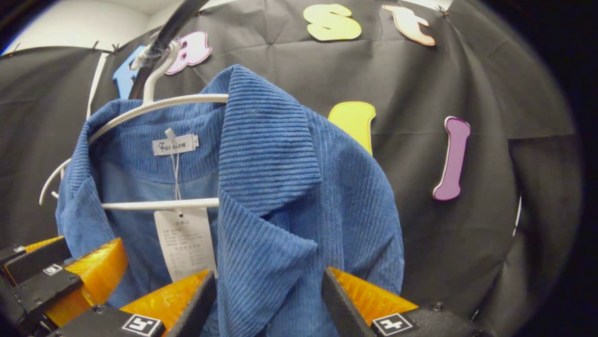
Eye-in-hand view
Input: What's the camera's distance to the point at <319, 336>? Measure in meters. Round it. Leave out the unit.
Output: 0.12
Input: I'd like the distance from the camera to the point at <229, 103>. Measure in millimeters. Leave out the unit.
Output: 124
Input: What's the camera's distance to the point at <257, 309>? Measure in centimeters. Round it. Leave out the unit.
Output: 11
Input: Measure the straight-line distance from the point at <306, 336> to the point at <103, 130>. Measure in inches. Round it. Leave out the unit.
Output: 11
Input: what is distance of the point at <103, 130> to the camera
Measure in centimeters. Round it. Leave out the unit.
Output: 14
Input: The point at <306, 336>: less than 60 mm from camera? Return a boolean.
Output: false
